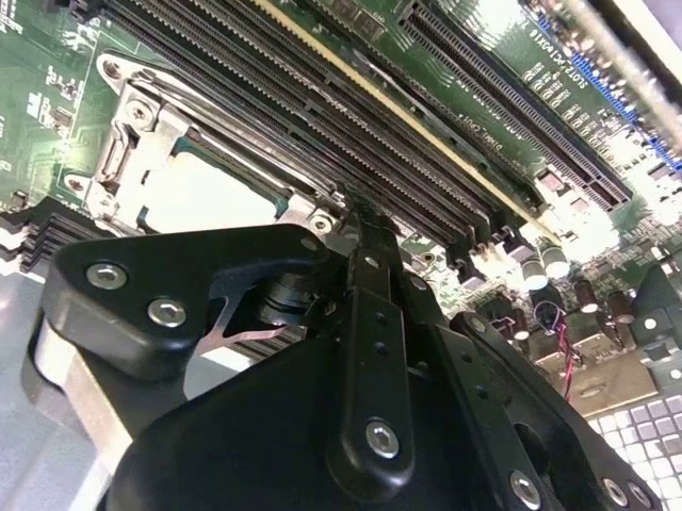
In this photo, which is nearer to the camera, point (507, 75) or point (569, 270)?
point (507, 75)

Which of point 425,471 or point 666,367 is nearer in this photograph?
point 425,471

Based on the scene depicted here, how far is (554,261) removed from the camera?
15.2cm

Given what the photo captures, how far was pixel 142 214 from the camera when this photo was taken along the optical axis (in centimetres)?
16.1

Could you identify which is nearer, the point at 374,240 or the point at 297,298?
the point at 297,298

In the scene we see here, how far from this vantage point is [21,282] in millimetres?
191

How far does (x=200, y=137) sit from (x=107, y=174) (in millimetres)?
41

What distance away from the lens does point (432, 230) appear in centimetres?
15.4

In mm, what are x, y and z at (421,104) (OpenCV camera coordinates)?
(24, -44, 125)

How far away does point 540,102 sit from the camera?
0.119 meters

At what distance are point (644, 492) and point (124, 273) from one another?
4.08 inches

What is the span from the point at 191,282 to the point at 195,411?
1.04 inches

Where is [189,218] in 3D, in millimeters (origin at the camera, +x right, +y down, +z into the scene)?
(-56, -13, 158)

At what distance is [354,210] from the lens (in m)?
0.149

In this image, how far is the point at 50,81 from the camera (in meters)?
0.134

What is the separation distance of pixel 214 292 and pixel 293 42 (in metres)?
0.072

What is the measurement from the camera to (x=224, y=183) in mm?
144

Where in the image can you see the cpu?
[208, 197]
